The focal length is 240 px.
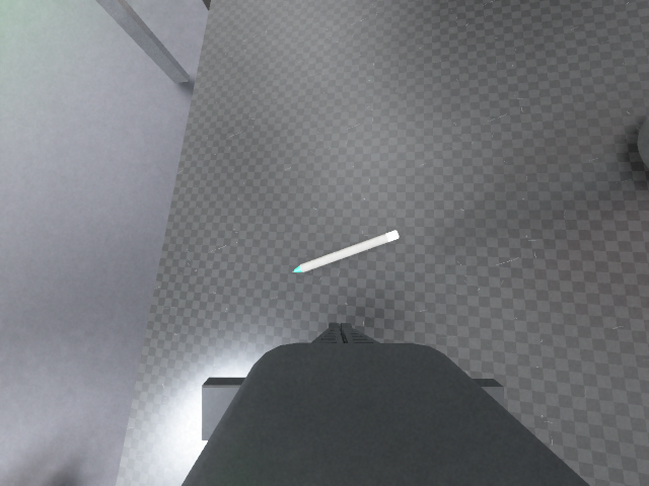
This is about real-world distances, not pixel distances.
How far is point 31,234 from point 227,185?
2038 millimetres

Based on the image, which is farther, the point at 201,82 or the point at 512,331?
the point at 201,82

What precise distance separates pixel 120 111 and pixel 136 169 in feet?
1.532

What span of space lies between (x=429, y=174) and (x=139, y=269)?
4.917 feet

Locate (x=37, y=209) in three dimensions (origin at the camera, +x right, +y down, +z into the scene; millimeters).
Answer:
(-1806, -213, 1482)

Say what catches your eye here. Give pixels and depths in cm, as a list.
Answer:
- pen (347, 251): 23.9 cm

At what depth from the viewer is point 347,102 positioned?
0.282 meters

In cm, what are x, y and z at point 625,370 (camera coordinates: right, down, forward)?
(23.9, 10.1, 18.8)

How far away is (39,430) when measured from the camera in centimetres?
118.2

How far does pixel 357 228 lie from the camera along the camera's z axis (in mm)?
250

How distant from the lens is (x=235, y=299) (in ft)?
0.857

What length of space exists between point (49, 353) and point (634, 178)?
7.012ft

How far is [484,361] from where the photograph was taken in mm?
206

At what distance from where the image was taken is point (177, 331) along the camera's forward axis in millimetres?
267

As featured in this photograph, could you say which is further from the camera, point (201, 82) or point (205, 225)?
point (201, 82)

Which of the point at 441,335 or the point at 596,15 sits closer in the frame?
the point at 441,335

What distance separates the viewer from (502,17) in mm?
265

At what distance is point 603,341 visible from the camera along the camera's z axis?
0.194 meters
